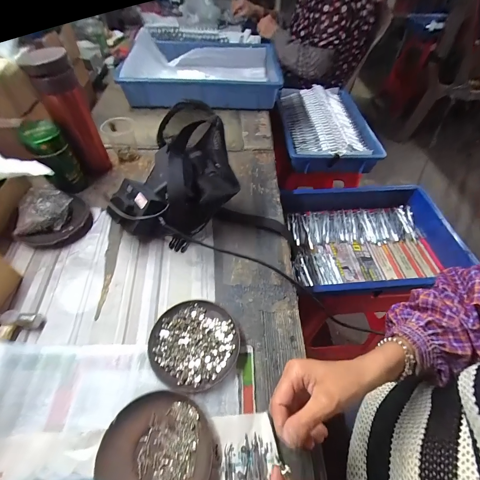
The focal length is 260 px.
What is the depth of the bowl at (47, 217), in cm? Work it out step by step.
Edge pixels: (17, 217), (92, 217)
Actual size: about 13.1 cm
Size in the image = 92 - 17 = 75 px
Distance = focal length * actual size / size in the image = 260 * 13.1 / 75 = 45.4 cm
